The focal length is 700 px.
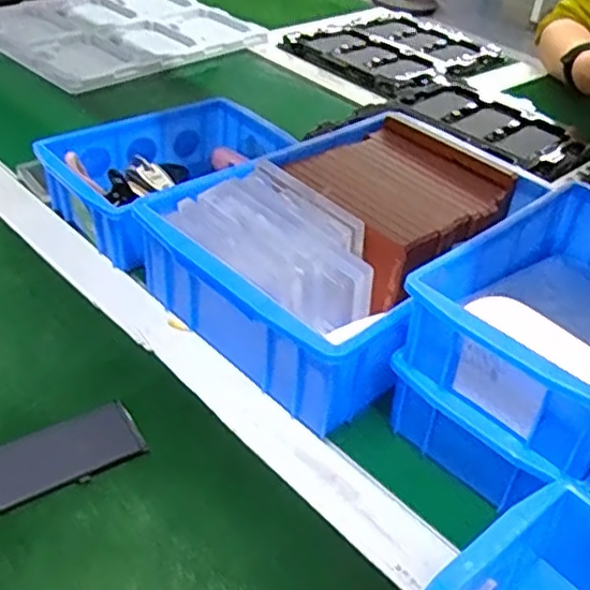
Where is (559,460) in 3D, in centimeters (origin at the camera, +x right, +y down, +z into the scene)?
(13.7, 8.6, 36.0)

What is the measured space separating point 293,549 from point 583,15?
3.031 feet

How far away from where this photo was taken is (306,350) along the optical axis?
414mm

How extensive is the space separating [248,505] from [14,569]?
126 mm

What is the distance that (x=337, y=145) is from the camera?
0.609m

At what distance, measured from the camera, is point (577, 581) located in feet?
1.186

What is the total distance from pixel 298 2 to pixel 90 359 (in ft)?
3.330

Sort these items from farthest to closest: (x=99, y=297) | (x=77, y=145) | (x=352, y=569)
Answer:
(x=77, y=145) → (x=99, y=297) → (x=352, y=569)

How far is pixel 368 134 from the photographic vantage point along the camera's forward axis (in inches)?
24.83

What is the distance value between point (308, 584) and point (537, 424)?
148mm

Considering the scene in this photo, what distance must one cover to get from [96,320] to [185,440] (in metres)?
0.135

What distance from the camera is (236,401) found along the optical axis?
0.466m

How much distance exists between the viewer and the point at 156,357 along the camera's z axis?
0.498 m

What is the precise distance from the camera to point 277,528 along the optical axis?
398mm

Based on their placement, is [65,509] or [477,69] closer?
[65,509]

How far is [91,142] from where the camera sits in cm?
63.2

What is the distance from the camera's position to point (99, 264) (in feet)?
1.906

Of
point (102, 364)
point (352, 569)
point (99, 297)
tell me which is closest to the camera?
point (352, 569)

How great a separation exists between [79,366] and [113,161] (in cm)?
25.3

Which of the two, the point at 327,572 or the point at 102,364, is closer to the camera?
the point at 327,572

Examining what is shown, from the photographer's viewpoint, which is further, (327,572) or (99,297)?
(99,297)

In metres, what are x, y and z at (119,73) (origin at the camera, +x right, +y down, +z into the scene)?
(-0.224, -0.283, 0.903)

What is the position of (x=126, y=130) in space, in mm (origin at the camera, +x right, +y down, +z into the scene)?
(-155, -151, 649)
